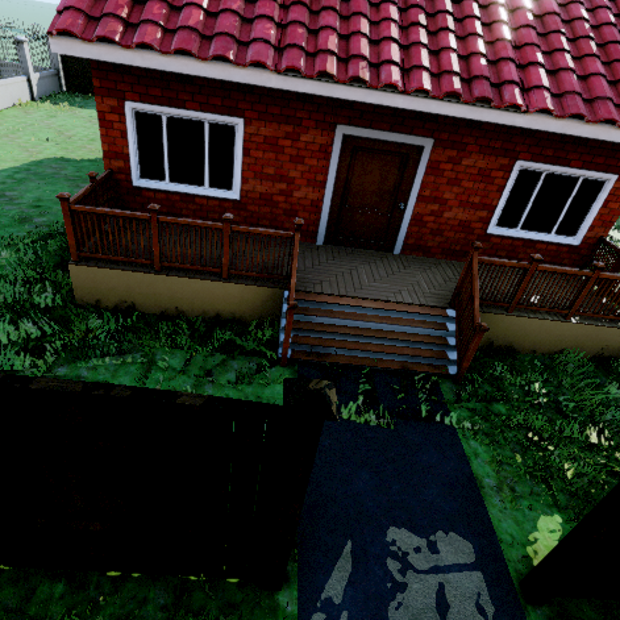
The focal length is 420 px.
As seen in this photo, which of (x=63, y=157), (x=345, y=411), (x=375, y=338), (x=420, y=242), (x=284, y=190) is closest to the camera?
(x=345, y=411)

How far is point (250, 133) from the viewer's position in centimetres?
772

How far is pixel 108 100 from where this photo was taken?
7.37 metres

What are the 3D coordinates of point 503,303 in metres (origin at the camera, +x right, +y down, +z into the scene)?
(3.37, -0.08, 7.48)

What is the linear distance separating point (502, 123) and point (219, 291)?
17.6ft

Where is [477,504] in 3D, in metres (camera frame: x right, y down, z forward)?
(2.03, 2.38, 4.99)

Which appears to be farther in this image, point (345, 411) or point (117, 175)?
point (117, 175)

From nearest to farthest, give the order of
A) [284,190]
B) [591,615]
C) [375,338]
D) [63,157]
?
1. [591,615]
2. [375,338]
3. [284,190]
4. [63,157]

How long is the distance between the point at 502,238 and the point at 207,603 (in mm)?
8316

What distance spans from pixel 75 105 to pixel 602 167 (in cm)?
2085

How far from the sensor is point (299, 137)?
7.78m

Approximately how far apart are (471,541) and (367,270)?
494cm

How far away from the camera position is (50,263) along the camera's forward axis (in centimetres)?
786

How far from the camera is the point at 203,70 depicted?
6645 mm

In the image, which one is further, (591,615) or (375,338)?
(375,338)

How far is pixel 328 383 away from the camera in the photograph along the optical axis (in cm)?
265

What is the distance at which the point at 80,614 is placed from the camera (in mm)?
3459

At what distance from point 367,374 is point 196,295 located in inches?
124

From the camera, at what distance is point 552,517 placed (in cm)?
501

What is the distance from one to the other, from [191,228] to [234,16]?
3555 millimetres

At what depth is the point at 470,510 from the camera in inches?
193

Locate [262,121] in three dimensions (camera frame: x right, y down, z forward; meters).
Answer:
(-0.84, -3.23, 7.63)

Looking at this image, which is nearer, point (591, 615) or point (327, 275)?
point (591, 615)
